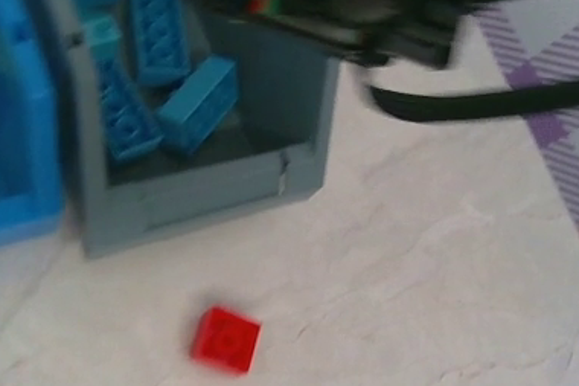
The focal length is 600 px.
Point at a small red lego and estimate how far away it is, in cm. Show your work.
Position in the image: (224, 344)
Opposite edges: (199, 330), (254, 349)
Apparent size = √((254 − 199)² + (349 − 330)²) = 58 px
Actual size ≈ 3.4 cm
Distance from the camera = focal length × actual size / apparent size = 600 × 3.4 / 58 = 35.2 cm
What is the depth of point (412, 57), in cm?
21.4
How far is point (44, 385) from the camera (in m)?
0.32
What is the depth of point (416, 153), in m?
0.49
